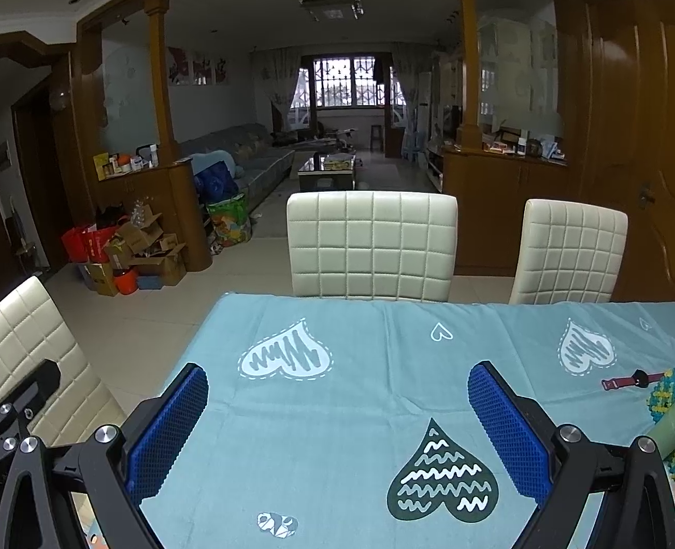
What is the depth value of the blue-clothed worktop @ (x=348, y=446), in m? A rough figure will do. 0.40 meters
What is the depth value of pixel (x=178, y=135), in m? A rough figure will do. 3.19 meters
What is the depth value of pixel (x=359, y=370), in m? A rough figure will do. 0.52 meters
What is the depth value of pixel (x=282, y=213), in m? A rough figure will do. 3.33 meters
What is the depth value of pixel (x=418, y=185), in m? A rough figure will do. 4.07 meters
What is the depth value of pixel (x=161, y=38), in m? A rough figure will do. 1.52 meters
